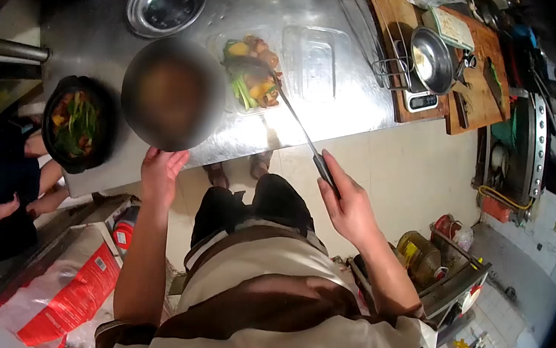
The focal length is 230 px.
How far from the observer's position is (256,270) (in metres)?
0.288

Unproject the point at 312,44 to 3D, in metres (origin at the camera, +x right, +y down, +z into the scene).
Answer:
(0.083, -0.268, 0.422)

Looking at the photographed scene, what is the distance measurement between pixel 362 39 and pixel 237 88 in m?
0.324

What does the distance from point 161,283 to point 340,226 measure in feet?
1.034

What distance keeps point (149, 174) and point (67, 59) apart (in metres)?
0.385

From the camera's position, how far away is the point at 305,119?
1.543 feet

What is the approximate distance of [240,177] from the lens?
1.307m

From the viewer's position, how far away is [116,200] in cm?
107.3

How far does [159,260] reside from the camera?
339mm

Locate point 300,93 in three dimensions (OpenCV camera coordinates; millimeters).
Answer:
(51, -163, 450)

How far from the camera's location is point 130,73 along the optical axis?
13.57 inches

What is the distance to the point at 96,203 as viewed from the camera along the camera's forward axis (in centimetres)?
107.7

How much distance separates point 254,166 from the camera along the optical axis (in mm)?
1263

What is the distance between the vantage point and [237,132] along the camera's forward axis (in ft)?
1.468

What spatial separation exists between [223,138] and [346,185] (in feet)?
0.841

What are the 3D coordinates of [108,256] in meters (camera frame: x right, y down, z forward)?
(-0.717, 0.364, 0.737)
